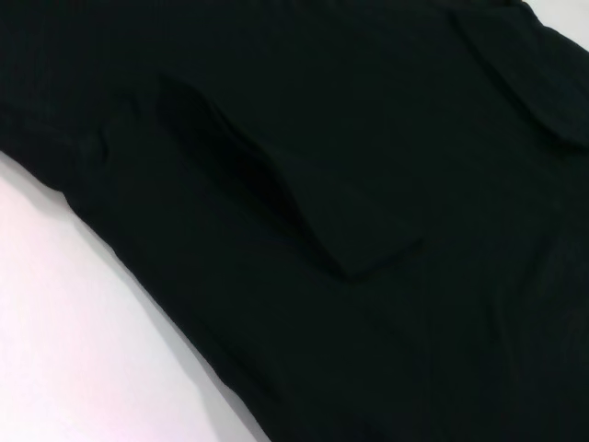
Q: How much is the distance from the spot at pixel x=225, y=155 to the spot at pixel x=84, y=276? Use centimeters.
A: Somewhere around 10 cm.
Q: the depth at the spot at pixel x=225, y=155? Use centimeters.
A: 31 cm, roughly.
Q: Straight-line distance, the spot at pixel x=342, y=316 to the spot at pixel x=548, y=133? Use centimeters.
A: The distance is about 24 cm.
